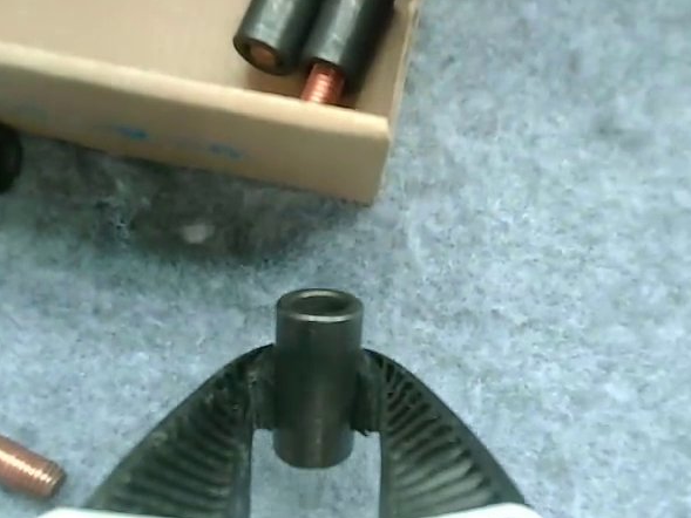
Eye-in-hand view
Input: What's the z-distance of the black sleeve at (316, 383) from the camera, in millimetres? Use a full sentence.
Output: The camera is separated from the black sleeve at (316, 383) by 107 mm.
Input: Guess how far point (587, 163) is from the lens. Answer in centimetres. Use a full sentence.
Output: From where the picture was taken, point (587, 163) is about 15 cm away.
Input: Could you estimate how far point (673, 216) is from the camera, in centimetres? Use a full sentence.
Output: From where the picture was taken, point (673, 216) is about 15 cm away.
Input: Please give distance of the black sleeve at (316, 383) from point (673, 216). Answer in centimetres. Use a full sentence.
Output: The distance of the black sleeve at (316, 383) from point (673, 216) is about 11 cm.
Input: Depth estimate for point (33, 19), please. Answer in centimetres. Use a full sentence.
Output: Point (33, 19) appears at a camera distance of 16 cm.
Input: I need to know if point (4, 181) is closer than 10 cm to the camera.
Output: no
